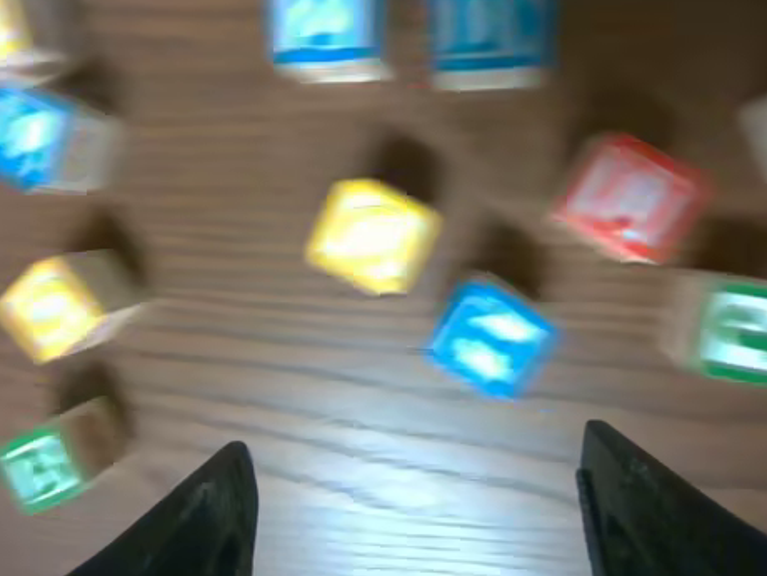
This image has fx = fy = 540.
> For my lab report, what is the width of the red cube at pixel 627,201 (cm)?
I'd say 3.5 centimeters.
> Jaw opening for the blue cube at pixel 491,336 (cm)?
3.5 centimeters wide.
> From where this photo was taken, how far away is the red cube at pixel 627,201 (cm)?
Roughly 16.3 centimeters from the viewpoint.
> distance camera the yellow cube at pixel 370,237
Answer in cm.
The camera is 17.7 centimeters from the yellow cube at pixel 370,237.
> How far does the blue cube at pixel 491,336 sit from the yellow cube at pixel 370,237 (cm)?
Roughly 5.0 centimeters in a straight line.
